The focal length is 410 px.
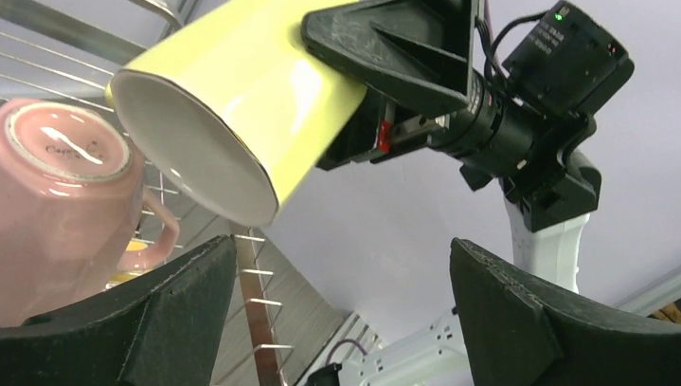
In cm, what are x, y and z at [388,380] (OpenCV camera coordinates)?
(6.5, 25.1, 54.1)

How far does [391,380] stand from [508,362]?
0.496 meters

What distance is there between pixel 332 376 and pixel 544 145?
0.446 metres

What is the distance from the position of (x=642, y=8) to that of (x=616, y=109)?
5.74 inches

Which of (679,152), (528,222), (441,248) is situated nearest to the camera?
(528,222)

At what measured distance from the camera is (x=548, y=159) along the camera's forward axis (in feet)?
0.969

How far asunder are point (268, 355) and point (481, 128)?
202mm

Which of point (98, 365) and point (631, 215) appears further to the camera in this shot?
point (631, 215)

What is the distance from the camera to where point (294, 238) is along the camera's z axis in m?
0.933

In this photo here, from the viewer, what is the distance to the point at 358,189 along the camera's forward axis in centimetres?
84.1

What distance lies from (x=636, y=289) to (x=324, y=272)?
0.592 metres

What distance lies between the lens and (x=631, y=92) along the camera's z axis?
0.613 m

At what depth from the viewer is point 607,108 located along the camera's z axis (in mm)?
632

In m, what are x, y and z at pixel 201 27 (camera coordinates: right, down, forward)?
(-0.053, -0.063, 0.156)

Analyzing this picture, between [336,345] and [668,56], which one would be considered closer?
[668,56]

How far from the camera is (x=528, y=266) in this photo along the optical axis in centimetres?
40.4

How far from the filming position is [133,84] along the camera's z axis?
0.489 ft

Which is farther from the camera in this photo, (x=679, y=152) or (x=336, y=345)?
(x=336, y=345)

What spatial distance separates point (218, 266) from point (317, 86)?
0.080m

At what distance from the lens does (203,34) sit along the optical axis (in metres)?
0.153

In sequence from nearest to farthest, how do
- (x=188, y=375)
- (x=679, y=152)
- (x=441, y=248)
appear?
(x=188, y=375) → (x=679, y=152) → (x=441, y=248)

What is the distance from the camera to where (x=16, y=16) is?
368 mm

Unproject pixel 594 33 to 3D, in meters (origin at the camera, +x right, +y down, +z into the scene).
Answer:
(0.151, -0.095, 0.239)
